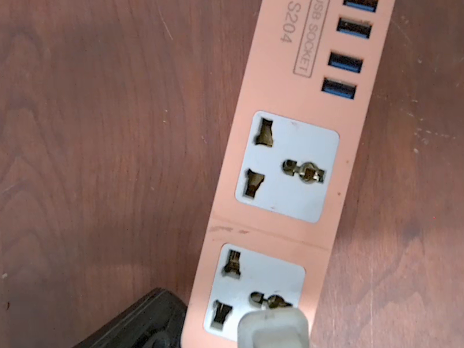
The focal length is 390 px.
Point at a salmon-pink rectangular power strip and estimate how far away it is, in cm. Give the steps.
Location: (327, 4)
Opposite edges: (226, 150), (349, 180)
Span in pixels = sqrt((349 - 226)^2 + (180 - 150)^2) = 127 px
True span ≈ 5.5 cm
Distance = focal length * true span / span in pixels = 390 * 5.5 / 127 = 16.9 cm
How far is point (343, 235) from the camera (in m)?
0.18
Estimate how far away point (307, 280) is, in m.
0.17
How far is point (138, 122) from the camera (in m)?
0.19
